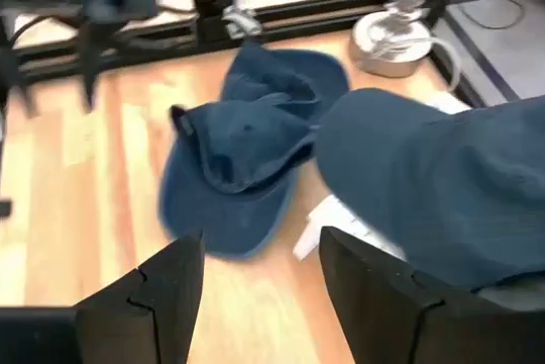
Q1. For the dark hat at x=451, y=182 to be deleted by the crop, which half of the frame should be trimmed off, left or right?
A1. Right

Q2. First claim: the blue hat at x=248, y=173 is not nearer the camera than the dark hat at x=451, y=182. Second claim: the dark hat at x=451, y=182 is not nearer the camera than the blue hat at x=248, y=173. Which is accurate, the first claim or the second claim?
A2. The first claim

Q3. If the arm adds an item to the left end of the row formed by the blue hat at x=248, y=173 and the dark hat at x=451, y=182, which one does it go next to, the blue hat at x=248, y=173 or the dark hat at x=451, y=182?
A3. The blue hat

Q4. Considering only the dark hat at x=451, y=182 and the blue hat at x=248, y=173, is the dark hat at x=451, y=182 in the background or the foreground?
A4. The foreground

